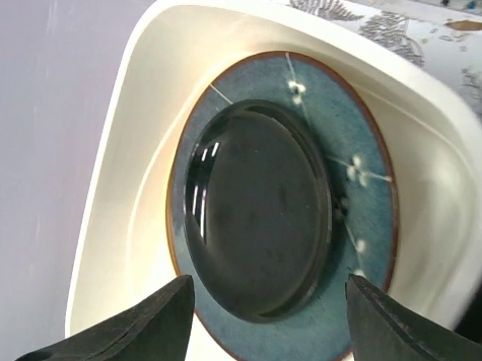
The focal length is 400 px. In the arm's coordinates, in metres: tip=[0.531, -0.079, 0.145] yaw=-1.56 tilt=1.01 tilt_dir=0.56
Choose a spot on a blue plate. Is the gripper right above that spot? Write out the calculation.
Blue plate: at (364, 220)
Spot straight below the gripper: (372, 262)
Offset right in the picture ≈ -0.007 m
Offset up in the picture ≈ 0.022 m
Picture right, in the arm's axes = (cos(yaw), sin(yaw)) = (cos(-1.56), sin(-1.56)) = (0.011, -1.000)
Picture up, in the arm's axes = (-sin(yaw), cos(yaw)) = (1.000, 0.011)
Move = offset right × picture right + offset up × picture up = -0.007 × (0.011, -1.000) + 0.022 × (1.000, 0.011) = (0.022, 0.007) m
Goal = tip + move = (0.531, -0.079) + (0.022, 0.007) = (0.553, -0.072) m
Distance to move = √(0.022² + 0.007²) = 0.023 m
Lined up (within 0.02 m)? 0.023 ≥ 0.02, so no
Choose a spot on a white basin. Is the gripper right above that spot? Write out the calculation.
White basin: at (435, 139)
Spot straight below the gripper: (372, 262)
Offset right in the picture ≈ 0.021 m
Offset up in the picture ≈ 0.067 m
Picture right, in the arm's axes = (cos(yaw), sin(yaw)) = (cos(-1.56), sin(-1.56)) = (0.011, -1.000)
Picture up, in the arm's axes = (-sin(yaw), cos(yaw)) = (1.000, 0.011)
Move = offset right × picture right + offset up × picture up = 0.021 × (0.011, -1.000) + 0.067 × (1.000, 0.011) = (0.067, -0.020) m
Goal = tip + move = (0.531, -0.079) + (0.067, -0.020) = (0.598, -0.099) m
Distance to move = √(0.067² + (-0.020)²) = 0.070 m
Lined up (within 0.02 m)? 0.070 ≥ 0.02, so no
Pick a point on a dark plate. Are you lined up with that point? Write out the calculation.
Dark plate: at (258, 204)
Spot straight below the gripper: (372, 262)
Offset right in the picture ≈ -0.090 m
Offset up in the picture ≈ 0.032 m
Picture right, in the arm's axes = (cos(yaw), sin(yaw)) = (cos(-1.56), sin(-1.56)) = (0.011, -1.000)
Picture up, in the arm's axes = (-sin(yaw), cos(yaw)) = (1.000, 0.011)
Move = offset right × picture right + offset up × picture up = -0.090 × (0.011, -1.000) + 0.032 × (1.000, 0.011) = (0.031, 0.090) m
Goal = tip + move = (0.531, -0.079) + (0.031, 0.090) = (0.562, 0.011) m
Distance to move = √(0.031² + 0.090²) = 0.095 m
Lined up (within 0.02 m)? 0.095 ≥ 0.02, so no
